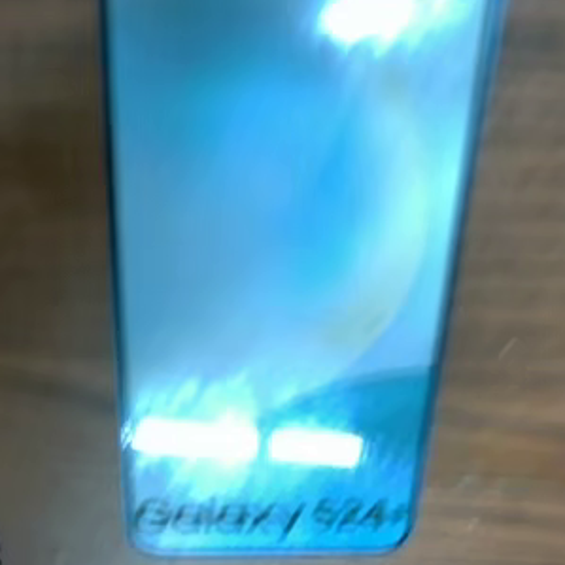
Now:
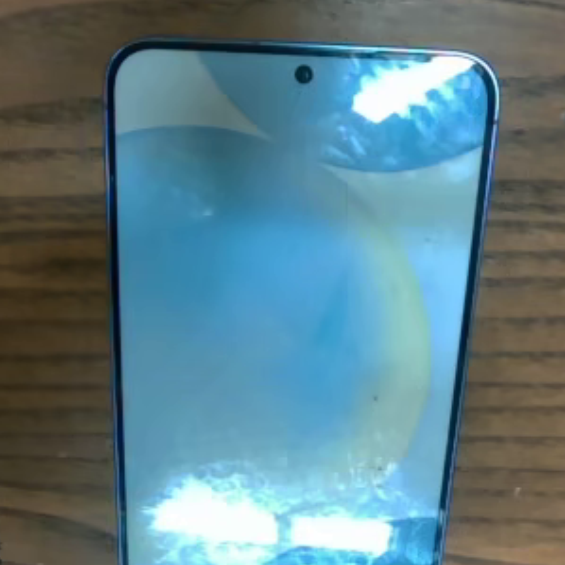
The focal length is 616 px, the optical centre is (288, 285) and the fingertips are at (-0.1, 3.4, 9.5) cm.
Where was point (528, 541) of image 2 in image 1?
[515, 396]
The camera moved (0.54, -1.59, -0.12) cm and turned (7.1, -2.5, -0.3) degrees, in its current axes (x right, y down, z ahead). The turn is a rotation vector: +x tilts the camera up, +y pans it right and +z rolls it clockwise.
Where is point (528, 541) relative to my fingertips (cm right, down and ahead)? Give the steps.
Same point in image 1: (515, 396)
Lens distortion: small
Without the rotation = (515, 396) rotated by (-7.1, 2.5, 0.3) degrees = (553, 481)
Parallax in y = 481 - 541 = -60 px
Pixels from centre = 481 - 285 = 196 px
Depth = (focal length * move down - pixels from centre * move ahead) / parallax = (616 * (-1.59) - 196 * (-0.12)) / (-60) = (-979.44 - (-23.52)) / (-60) = -955.92 / (-60) = 15.9 cm
Right of the camera = (x - centre x) * depth / focal length = (528 - 288) * 15.9 / 616 = 6.2 cm
Down from the camera = (y - centre y) * depth / focal length = (541 - 285) * 15.9 / 616 = 6.6 cm
From the fingertips = (right, down, depth) - fingertips = (6.2, 6.6, 15.9) - (-0.1, 3.4, 9.5) = (6.3, 3.2, 6.4) cm
Would the fingertips close on that exact spot? no
